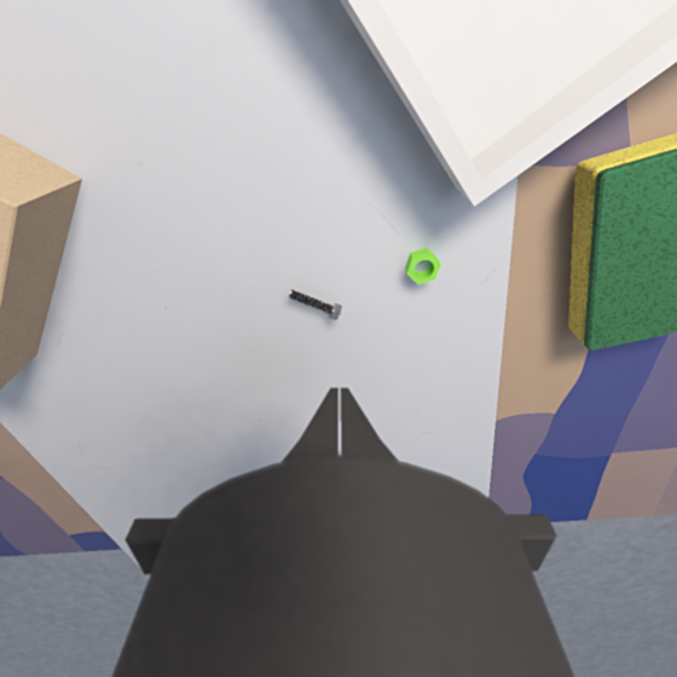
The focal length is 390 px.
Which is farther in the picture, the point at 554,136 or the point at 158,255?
the point at 158,255

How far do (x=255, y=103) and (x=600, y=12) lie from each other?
0.141 m

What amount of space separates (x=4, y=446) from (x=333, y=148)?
33.5 cm

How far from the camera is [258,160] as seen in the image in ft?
0.599

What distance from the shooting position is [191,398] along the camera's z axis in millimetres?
271

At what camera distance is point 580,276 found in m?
0.203

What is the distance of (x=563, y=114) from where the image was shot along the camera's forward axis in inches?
5.82

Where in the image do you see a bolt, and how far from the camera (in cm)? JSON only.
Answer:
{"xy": [317, 304], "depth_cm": 21.9}

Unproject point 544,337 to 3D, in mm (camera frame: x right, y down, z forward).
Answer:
(129, 0, 241)

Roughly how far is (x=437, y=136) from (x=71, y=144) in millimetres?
165

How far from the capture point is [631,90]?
14.0 cm

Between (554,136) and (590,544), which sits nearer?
(554,136)

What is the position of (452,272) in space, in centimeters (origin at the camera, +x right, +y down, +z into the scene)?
(6.4, -3.7, 21.5)

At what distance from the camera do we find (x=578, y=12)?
14.9 cm

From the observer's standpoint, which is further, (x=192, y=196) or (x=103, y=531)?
(x=103, y=531)

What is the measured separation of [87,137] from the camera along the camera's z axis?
177 mm

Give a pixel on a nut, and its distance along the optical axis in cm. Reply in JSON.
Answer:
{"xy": [427, 273], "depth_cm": 21.1}

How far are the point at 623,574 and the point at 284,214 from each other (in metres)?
2.868

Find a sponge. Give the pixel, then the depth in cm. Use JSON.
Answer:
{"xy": [625, 246], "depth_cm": 18.1}

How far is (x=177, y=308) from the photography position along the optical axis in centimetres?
22.9
